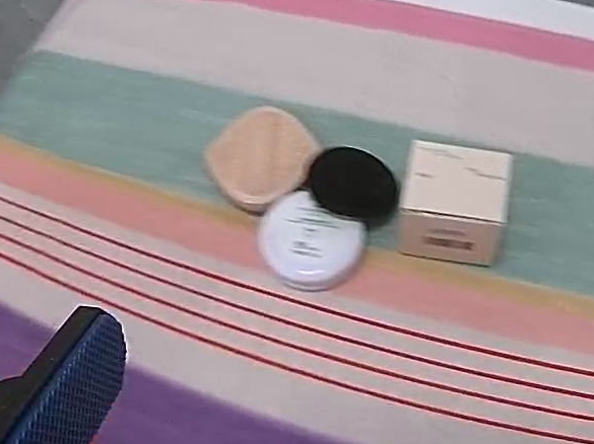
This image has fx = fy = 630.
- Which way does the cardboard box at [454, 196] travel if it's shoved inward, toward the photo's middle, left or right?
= left
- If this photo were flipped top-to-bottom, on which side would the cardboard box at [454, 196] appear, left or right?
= right
